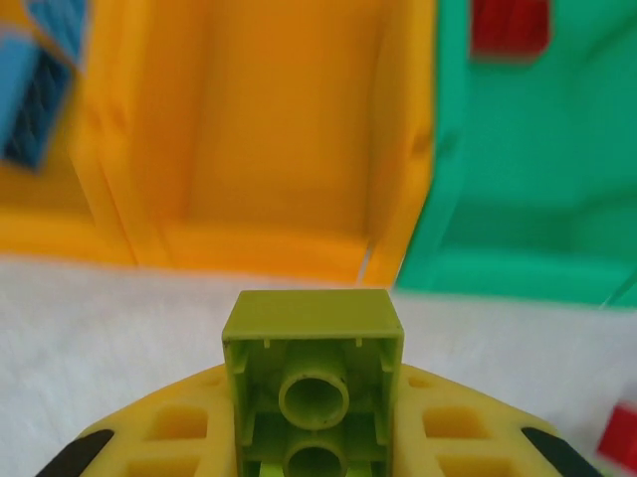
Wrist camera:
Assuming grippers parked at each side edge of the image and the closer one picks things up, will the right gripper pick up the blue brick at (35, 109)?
no

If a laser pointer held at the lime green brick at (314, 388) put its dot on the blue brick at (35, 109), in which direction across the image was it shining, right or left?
left

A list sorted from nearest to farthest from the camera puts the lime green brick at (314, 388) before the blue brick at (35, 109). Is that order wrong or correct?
correct

